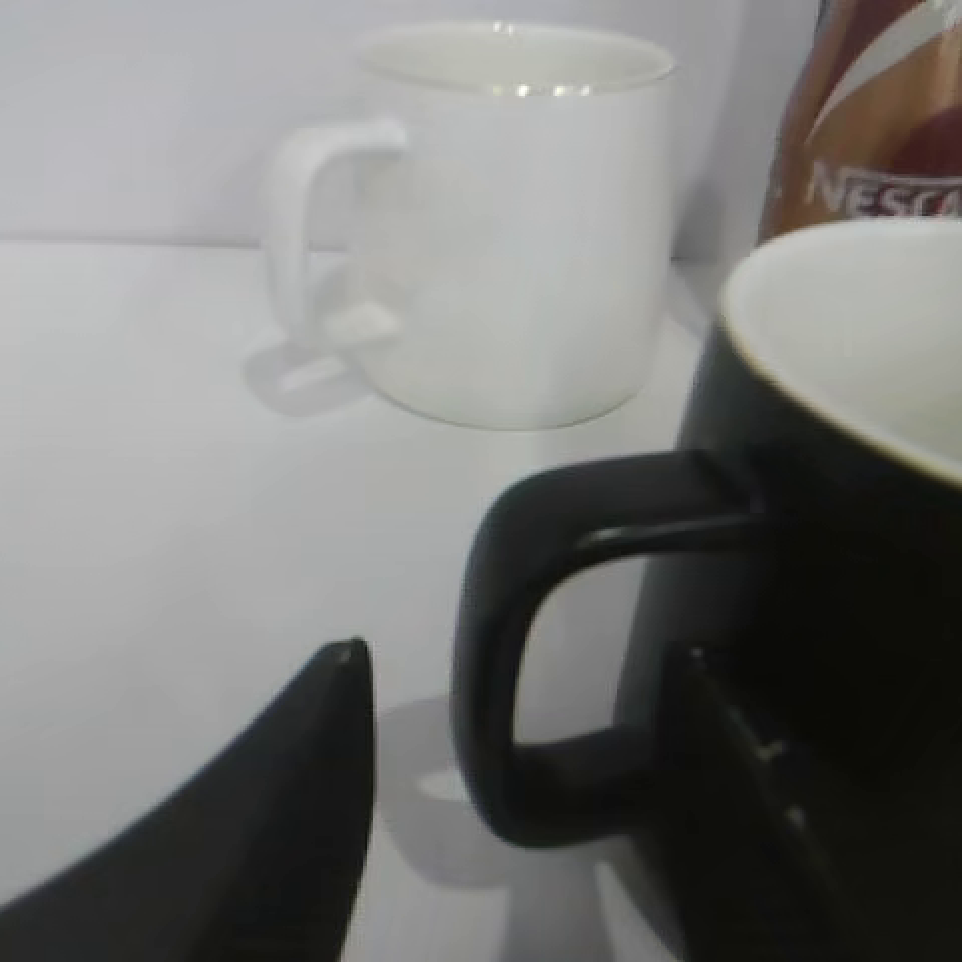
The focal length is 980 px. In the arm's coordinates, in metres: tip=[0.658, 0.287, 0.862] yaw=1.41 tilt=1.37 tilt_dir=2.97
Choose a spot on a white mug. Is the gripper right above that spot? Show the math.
White mug: at (508, 141)
Where the gripper would land: (515, 738)
Error right in the picture ≈ -0.004 m
Error up in the picture ≈ 0.142 m
Picture right, in the arm's axes = (cos(yaw), sin(yaw)) = (cos(1.41), sin(1.41)) = (0.160, 0.987)
Picture up, in the arm's axes = (-sin(yaw), cos(yaw)) = (-0.987, 0.160)
Move = error right × picture right + error up × picture up = -0.004 × (0.160, 0.987) + 0.142 × (-0.987, 0.160) = (-0.141, 0.019) m
Target = tip + move = (0.658, 0.287) + (-0.141, 0.019) = (0.517, 0.306) m
Distance to move = √((-0.141)² + 0.019²) = 0.142 m
Lined up (within 0.02 m)? 0.142 ≥ 0.02, so no
